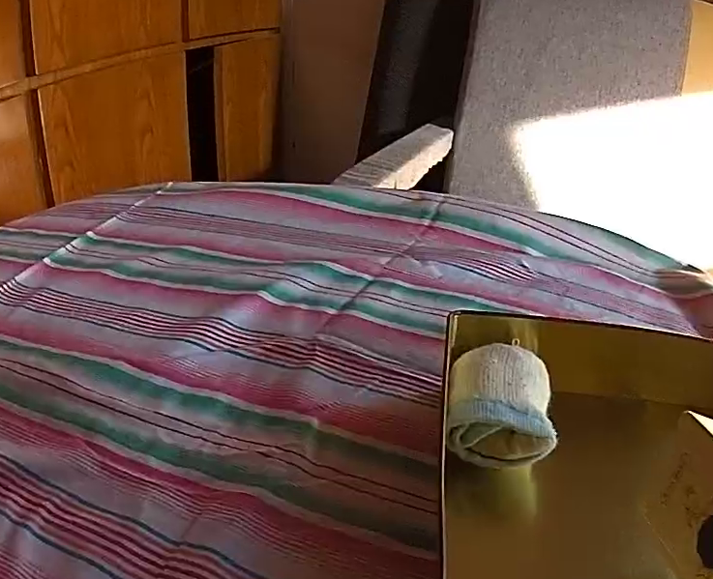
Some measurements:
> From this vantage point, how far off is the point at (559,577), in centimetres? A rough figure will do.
about 23 cm
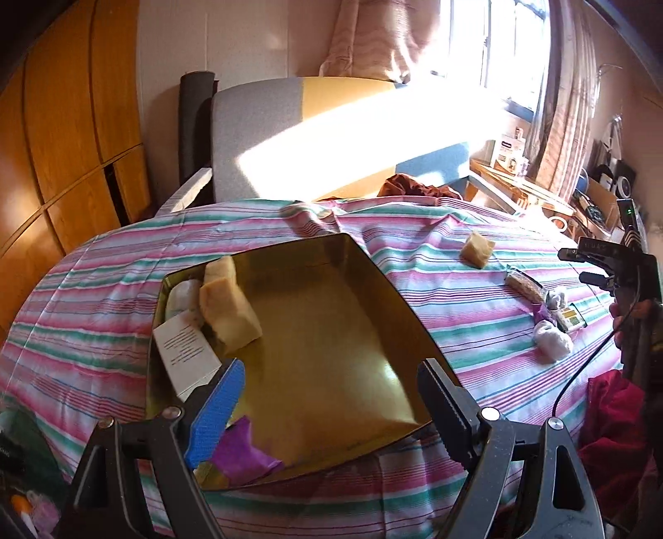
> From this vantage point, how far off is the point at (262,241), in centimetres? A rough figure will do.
about 44 cm
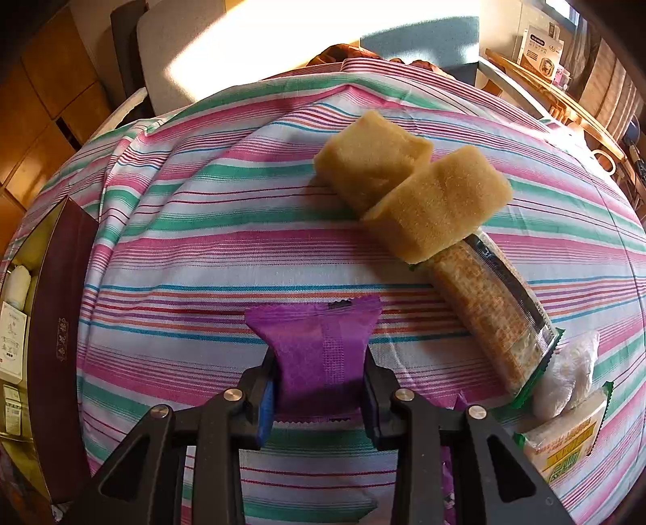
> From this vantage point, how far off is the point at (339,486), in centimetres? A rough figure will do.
about 9 cm
